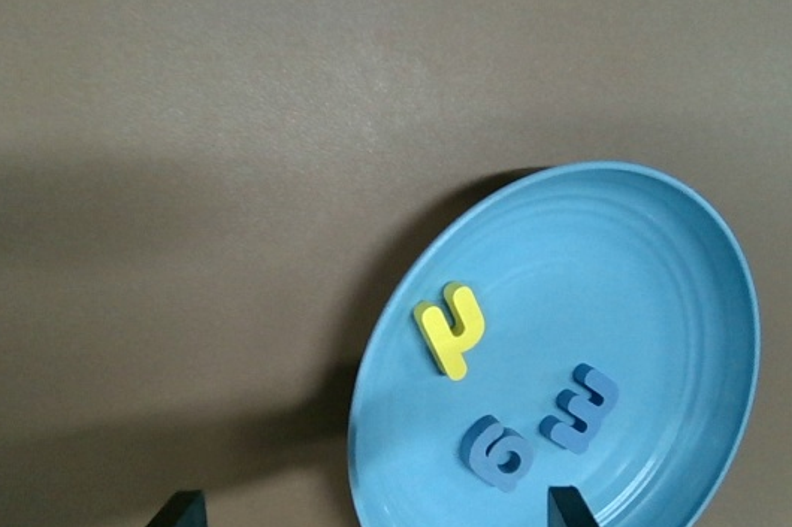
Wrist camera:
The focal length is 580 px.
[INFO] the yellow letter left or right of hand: right
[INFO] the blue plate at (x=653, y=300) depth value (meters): 0.264
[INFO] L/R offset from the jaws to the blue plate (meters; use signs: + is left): -0.120
